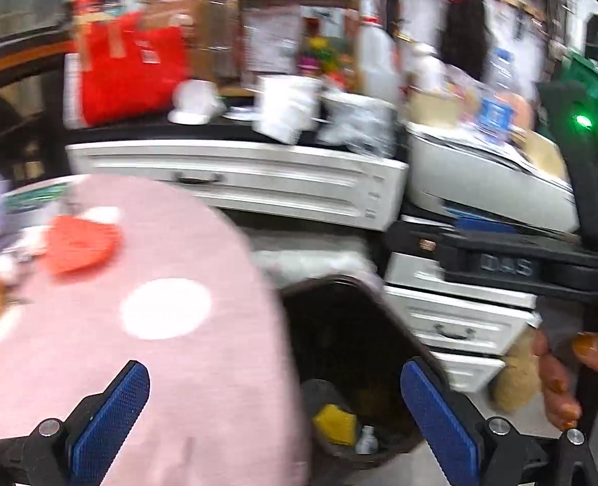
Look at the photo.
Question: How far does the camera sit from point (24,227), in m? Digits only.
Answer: 0.287

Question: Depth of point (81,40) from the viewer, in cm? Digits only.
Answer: 50.2

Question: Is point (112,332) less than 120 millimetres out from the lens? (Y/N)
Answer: N

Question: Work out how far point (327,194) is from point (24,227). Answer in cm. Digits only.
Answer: 50.6

